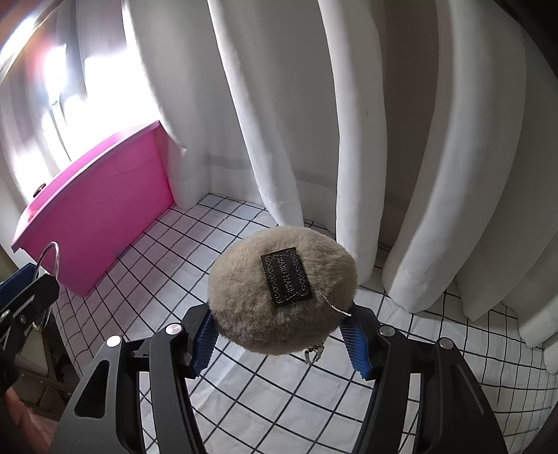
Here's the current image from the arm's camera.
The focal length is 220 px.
Operator: From the camera's point of view, is the spot at pixel <226, 306> or the spot at pixel <214, 232> farther away?
Robot: the spot at pixel <214, 232>
Operator: Depth of the spot at pixel <98, 226> minus depth of the spot at pixel <296, 83>?
Robot: ~2.9 inches
Operator: the spot at pixel <431, 268> or the spot at pixel <459, 271> nearer to camera
Robot: the spot at pixel <431, 268>
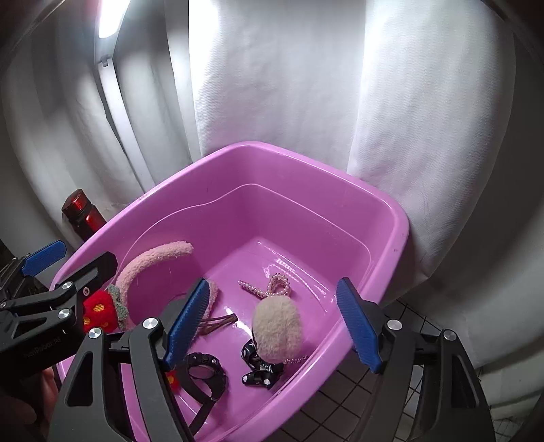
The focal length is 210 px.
Operator: From the camera's point of view, is the spot at pixel <426, 289> or the spot at pixel <250, 240> farther away?
Robot: the spot at pixel <250, 240>
Operator: the spot at pixel <373, 242> or the spot at pixel <240, 282> nearer to camera
Robot: the spot at pixel <373, 242>
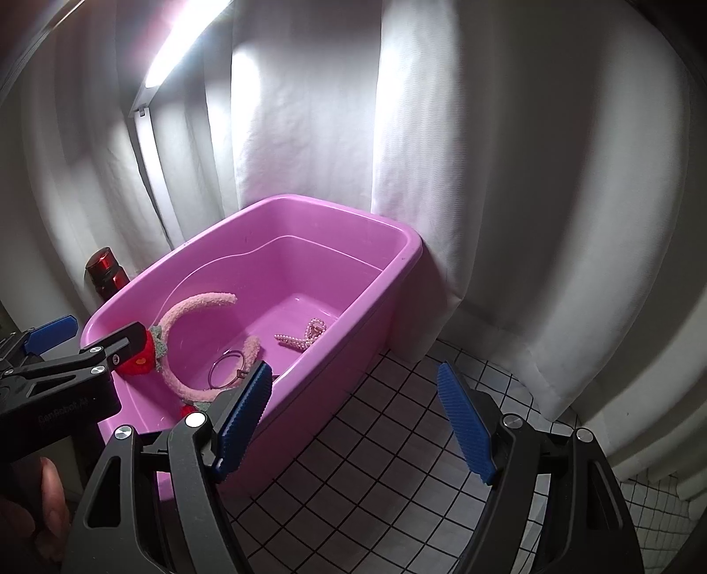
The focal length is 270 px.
Operator: From the camera's point of view, is the spot at pixel <364, 315> or the spot at pixel <419, 390> farther away?
Robot: the spot at pixel <419, 390>
Operator: the spot at pixel <288, 232> or the spot at pixel <330, 353> nearer to camera
Robot: the spot at pixel <330, 353>
